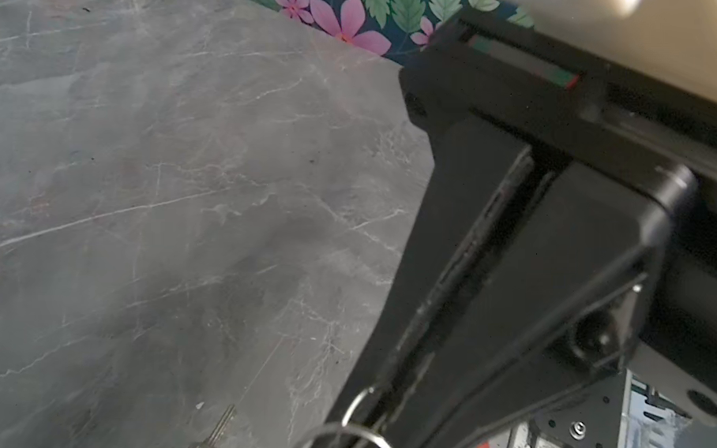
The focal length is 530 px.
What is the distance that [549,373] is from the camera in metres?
0.126

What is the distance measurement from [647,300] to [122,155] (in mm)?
521

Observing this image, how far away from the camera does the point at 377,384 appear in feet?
0.350

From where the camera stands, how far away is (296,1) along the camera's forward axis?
754mm

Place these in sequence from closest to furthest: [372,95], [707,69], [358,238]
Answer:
[707,69], [358,238], [372,95]

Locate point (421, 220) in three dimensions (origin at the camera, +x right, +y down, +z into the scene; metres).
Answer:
(0.014, -0.001, 0.115)

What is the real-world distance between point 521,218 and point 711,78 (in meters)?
0.042

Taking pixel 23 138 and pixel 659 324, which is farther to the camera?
pixel 23 138

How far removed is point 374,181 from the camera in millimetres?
554

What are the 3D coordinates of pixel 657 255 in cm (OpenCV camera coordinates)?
(5.6, 0.5, 9.6)

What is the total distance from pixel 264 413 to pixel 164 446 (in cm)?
7.2

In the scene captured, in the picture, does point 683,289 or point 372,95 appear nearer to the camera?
point 683,289

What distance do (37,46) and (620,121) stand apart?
66.6cm

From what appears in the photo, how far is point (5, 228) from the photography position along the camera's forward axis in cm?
47.5

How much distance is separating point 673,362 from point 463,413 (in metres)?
0.055

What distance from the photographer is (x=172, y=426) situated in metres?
0.399

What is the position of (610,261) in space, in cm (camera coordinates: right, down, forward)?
(4.6, 0.6, 9.4)

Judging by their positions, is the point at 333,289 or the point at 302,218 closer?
the point at 333,289

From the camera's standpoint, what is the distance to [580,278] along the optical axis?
0.096 m

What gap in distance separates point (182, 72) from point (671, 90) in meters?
0.588

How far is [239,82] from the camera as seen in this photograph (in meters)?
0.614

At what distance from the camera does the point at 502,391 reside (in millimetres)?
121

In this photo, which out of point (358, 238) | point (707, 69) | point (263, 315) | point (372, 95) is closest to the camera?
point (707, 69)
